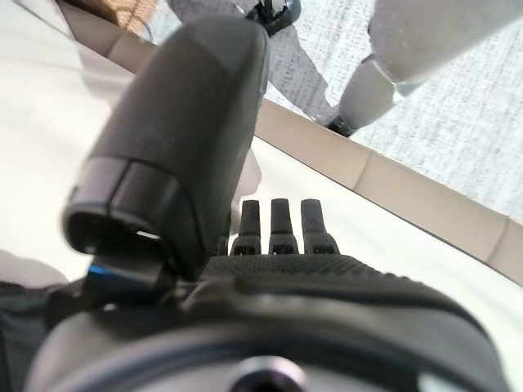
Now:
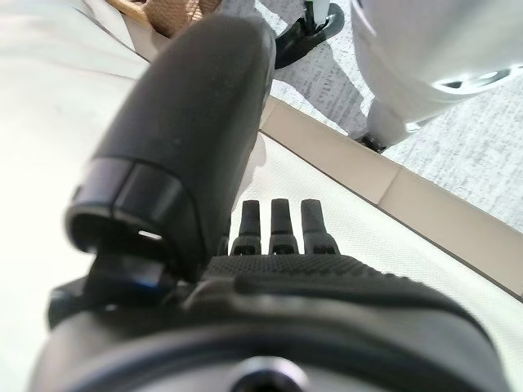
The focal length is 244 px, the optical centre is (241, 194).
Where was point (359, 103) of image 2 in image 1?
[321, 91]
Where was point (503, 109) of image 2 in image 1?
[451, 91]
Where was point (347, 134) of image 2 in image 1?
[315, 121]
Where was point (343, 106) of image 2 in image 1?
[306, 95]
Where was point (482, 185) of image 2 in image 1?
[437, 163]
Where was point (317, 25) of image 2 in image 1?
[275, 12]
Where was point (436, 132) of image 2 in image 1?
[394, 116]
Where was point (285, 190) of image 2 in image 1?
[264, 183]
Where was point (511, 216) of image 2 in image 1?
[463, 189]
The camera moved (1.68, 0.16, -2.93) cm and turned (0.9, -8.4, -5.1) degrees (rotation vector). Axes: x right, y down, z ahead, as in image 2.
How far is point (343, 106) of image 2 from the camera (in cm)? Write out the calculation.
In image 1: (306, 95)
Lens distortion: small
Corrected for the turn = (306, 95) rotated by (-0.9, 8.4, 5.1) degrees = (355, 102)
Disparity in x = 355 - 343 = 12 px
Pixels from centre = 355 - 241 = 114 px
Depth = (focal length * move right - pixels from centre * move ahead) / disparity = (244 * 1.68 - 114 * (-2.93)) / 12 = (409.92 - (-334.02)) / 12 = 743.94 / 12 = 62.0 cm
